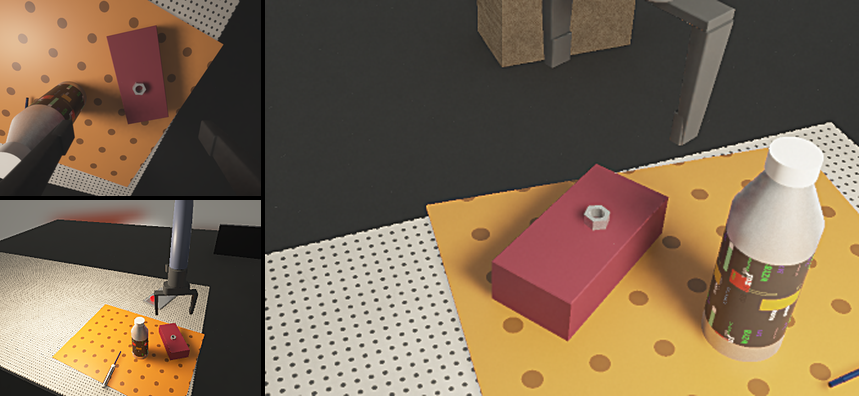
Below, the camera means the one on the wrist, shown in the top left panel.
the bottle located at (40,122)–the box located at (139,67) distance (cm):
13.4
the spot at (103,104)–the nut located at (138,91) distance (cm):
8.2
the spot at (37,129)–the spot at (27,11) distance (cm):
17.5
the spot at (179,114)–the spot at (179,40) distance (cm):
108.3
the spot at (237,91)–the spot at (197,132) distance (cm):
42.4
